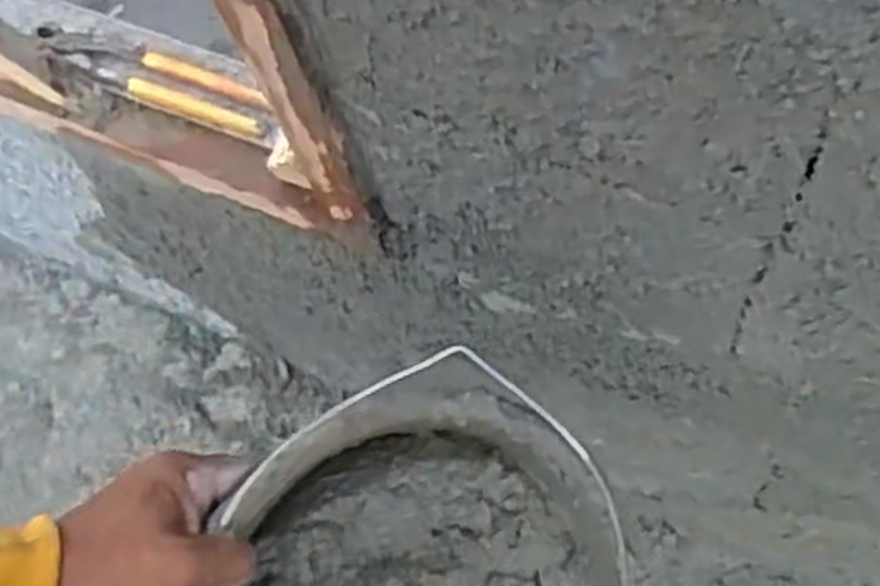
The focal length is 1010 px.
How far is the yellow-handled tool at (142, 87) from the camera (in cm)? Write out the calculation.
Opposite edges: (37, 37), (277, 123)
Actual span across the view ~ 20.9 cm
Apparent span = sqrt((277 - 37)**2 + (123 - 37)**2) = 255 px
Distance from the camera = focal length * actual span / apparent span = 1010 * 20.9 / 255 = 82.8 cm
